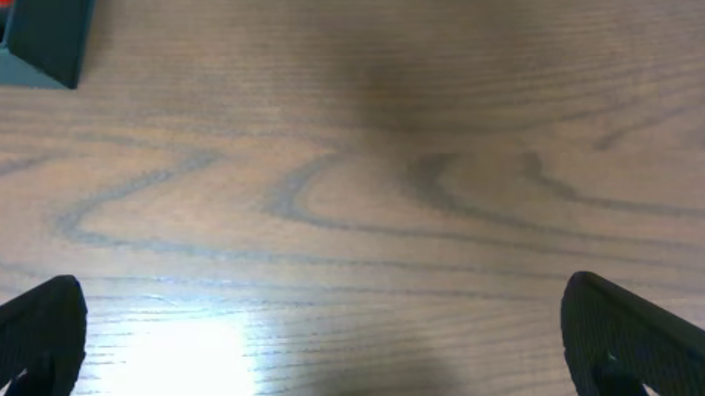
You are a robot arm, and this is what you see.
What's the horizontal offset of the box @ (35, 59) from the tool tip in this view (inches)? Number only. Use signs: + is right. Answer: -6.4
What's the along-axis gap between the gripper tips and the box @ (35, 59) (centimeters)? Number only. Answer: 20.2
